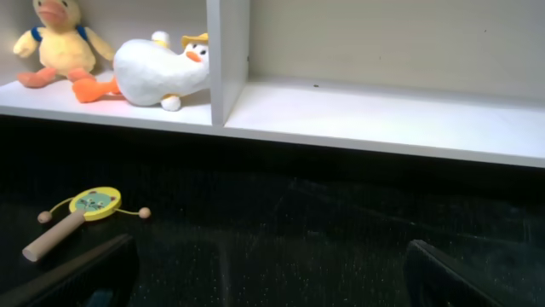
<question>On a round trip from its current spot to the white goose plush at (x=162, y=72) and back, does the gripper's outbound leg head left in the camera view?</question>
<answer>Yes.</answer>
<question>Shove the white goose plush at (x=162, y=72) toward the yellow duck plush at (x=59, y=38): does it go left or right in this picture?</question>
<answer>Left.</answer>
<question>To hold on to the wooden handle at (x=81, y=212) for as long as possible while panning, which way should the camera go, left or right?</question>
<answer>Left.</answer>
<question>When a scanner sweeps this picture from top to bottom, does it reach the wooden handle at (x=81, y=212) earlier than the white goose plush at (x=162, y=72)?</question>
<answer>No.</answer>
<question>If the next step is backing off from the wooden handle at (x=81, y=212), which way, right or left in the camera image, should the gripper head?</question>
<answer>Right.</answer>
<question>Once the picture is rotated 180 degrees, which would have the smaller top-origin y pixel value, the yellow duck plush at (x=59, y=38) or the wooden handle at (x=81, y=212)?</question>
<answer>The wooden handle.</answer>
